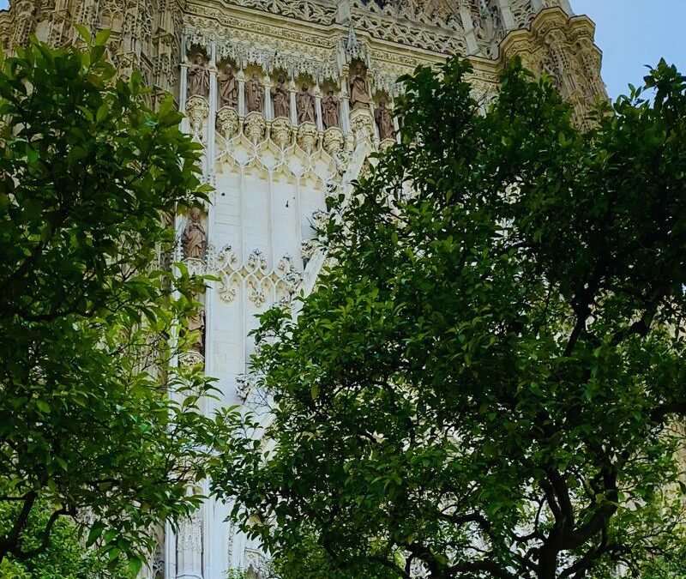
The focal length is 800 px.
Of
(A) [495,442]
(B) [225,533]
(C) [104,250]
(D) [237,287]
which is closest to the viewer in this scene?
(C) [104,250]

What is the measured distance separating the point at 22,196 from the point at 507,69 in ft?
15.5

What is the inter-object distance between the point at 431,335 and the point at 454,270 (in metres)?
0.58

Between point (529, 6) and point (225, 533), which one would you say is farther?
point (529, 6)

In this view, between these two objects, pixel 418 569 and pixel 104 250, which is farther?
pixel 418 569

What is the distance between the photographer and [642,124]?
230 inches

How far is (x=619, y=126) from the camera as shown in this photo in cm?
598

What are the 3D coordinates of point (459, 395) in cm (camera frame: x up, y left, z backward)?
(-76, -83, -573)

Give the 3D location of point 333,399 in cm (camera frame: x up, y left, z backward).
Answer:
(-96, 8, -698)

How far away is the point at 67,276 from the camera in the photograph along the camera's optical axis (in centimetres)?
452

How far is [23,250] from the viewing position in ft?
14.9

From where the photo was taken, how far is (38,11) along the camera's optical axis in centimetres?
1452

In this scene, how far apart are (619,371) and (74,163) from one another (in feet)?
12.7

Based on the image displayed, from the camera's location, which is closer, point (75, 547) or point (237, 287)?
point (75, 547)

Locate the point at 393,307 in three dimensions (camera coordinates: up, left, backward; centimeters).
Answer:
(-14, -39, -614)

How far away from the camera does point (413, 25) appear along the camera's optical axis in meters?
20.2

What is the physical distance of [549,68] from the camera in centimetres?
1859

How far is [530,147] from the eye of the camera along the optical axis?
654 centimetres

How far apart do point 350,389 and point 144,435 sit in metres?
2.11

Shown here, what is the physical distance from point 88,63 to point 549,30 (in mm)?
16610

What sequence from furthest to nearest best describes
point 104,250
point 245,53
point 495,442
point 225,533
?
point 245,53
point 225,533
point 495,442
point 104,250

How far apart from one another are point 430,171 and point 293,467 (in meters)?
2.95

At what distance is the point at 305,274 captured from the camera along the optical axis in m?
14.4
